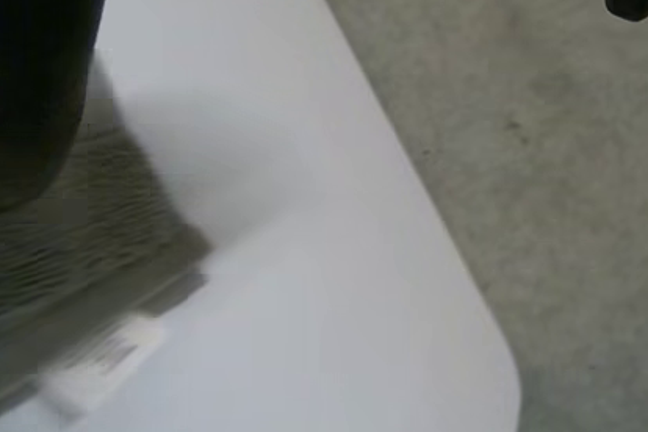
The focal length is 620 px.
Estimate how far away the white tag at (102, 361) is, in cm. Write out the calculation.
Real size: about 2.0 cm
Edges: (87, 340), (120, 384)
Size in pixels = sqrt((120 - 87)^2 + (384 - 340)^2) = 55 px
Distance from the camera = focal length * real size / size in pixels = 620 * 2.0 / 55 = 22.5 cm
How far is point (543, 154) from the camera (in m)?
0.59
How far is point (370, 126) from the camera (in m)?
0.57
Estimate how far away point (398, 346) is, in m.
0.43
